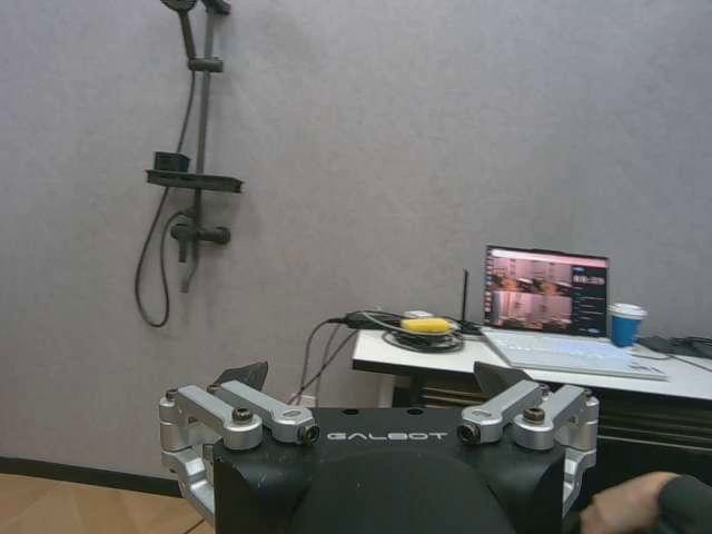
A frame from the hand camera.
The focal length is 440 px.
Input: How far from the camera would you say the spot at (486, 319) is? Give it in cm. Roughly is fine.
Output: 117 centimeters
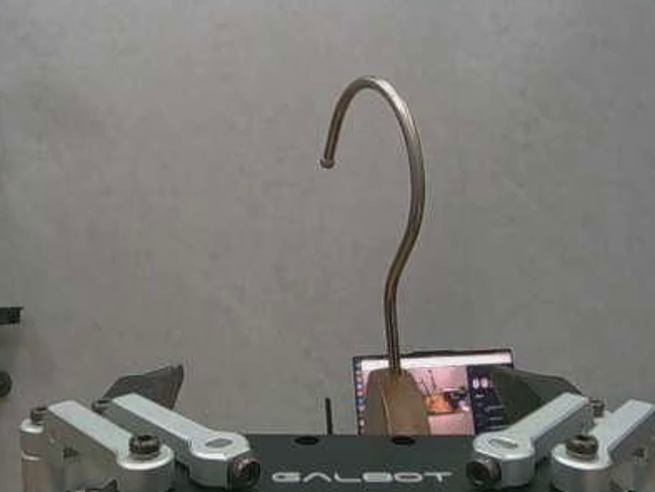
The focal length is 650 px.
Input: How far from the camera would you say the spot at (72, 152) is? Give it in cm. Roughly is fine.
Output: 154 centimeters
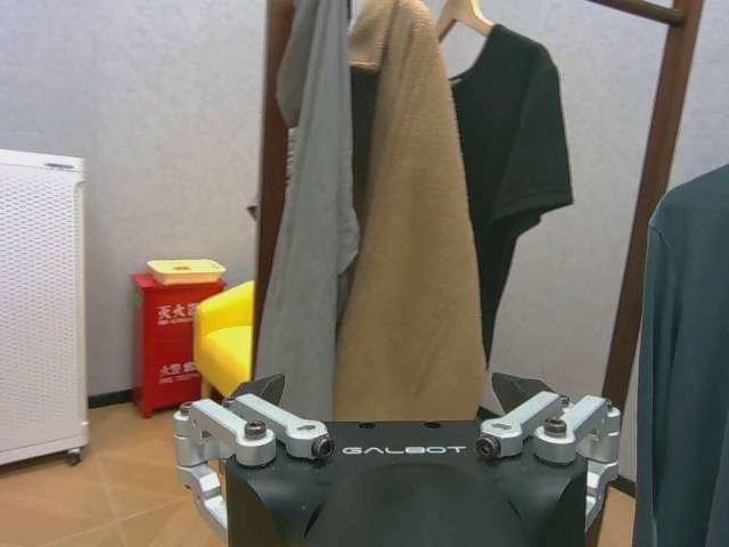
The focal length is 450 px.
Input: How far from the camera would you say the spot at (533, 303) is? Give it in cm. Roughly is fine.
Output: 181 centimeters
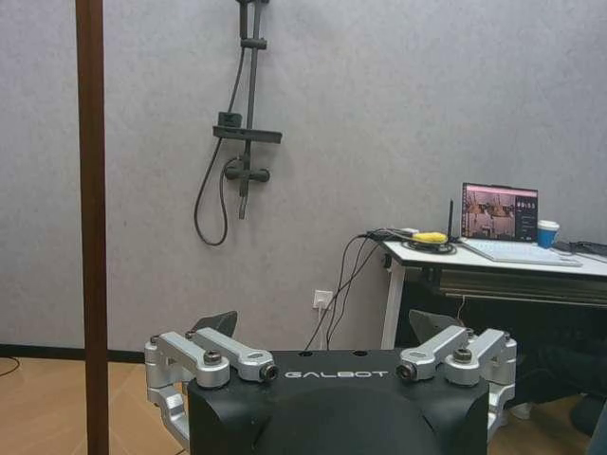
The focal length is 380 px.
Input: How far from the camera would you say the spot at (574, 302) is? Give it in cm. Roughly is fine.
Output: 129 centimeters
